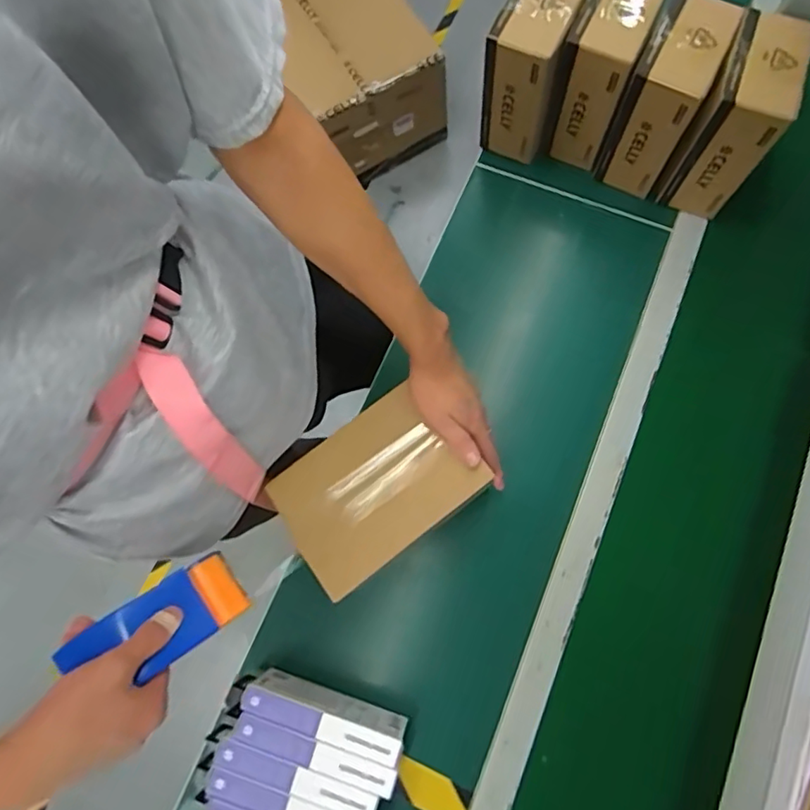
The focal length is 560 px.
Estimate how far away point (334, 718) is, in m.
0.595
